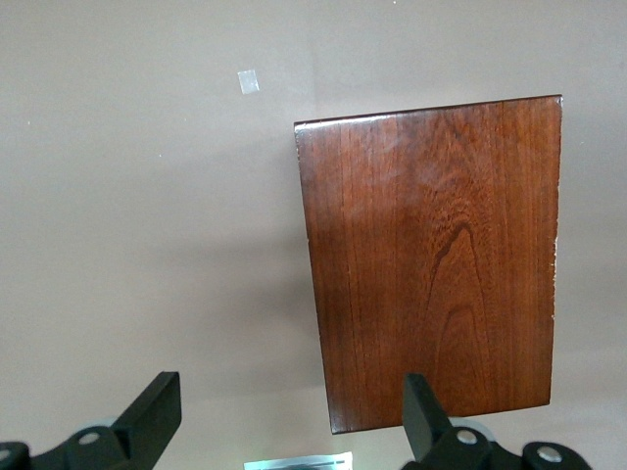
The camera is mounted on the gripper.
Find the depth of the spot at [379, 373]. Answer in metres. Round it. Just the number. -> 0.41
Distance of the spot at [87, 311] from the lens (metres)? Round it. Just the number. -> 0.60
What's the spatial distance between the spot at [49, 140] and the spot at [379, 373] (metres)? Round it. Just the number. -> 0.55
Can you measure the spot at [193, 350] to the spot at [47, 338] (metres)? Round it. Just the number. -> 0.23
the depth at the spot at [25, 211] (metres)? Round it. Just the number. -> 0.56
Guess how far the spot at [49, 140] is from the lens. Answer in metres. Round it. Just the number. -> 0.54
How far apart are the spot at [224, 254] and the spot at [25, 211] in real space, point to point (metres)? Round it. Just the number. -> 0.30
